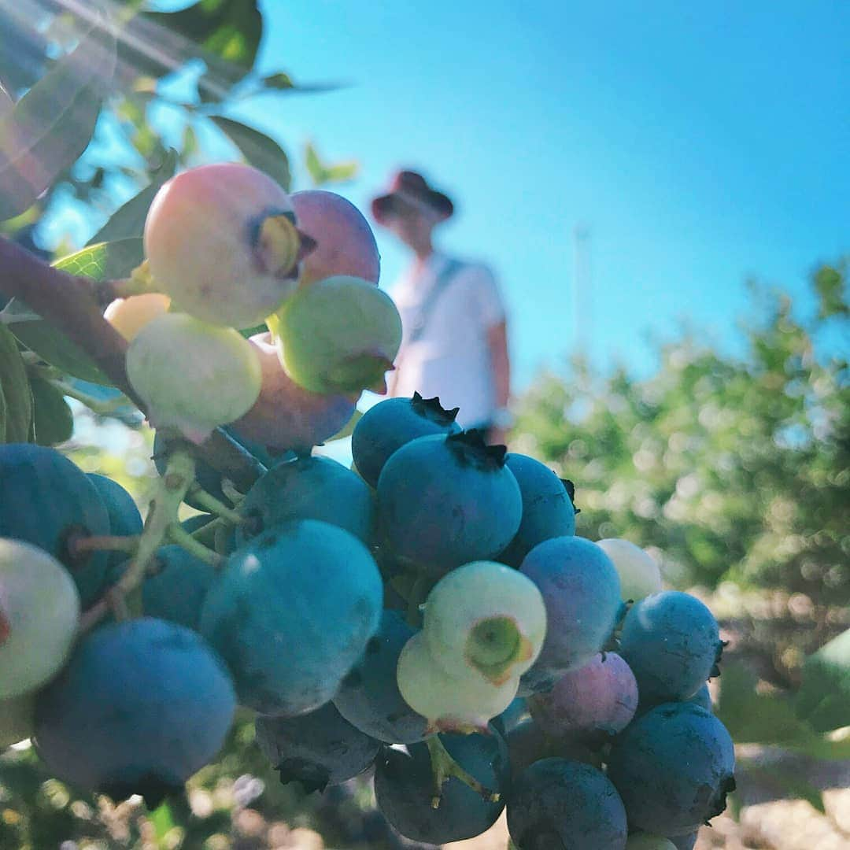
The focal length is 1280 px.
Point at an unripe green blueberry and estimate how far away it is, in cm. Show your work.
Position in the image: (224, 244)
Edges: (179, 174), (270, 312)
Apparent span = sqrt((270 - 179)^2 + (312 - 174)^2) = 165 px
Actual span: about 1.5 cm
Depth = focal length * actual span / apparent span = 1280 * 1.5 / 165 = 11.6 cm
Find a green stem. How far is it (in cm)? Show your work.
Position in the image: (149, 533)
Edges: (85, 631), (190, 456)
Apparent span = sqrt((190 - 85)^2 + (631 - 456)^2) = 204 px
Actual span: about 1.8 cm
Depth = focal length * actual span / apparent span = 1280 * 1.8 / 204 = 11.3 cm
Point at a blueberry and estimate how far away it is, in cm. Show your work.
Position in the image: (134, 711)
Edges: (41, 756), (223, 667)
Apparent span = sqrt((223 - 41)^2 + (756 - 667)^2) = 203 px
Actual span: about 1.6 cm
Depth = focal length * actual span / apparent span = 1280 * 1.6 / 203 = 10.1 cm
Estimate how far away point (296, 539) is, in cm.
11.4
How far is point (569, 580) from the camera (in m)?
0.128
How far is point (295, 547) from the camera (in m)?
0.113
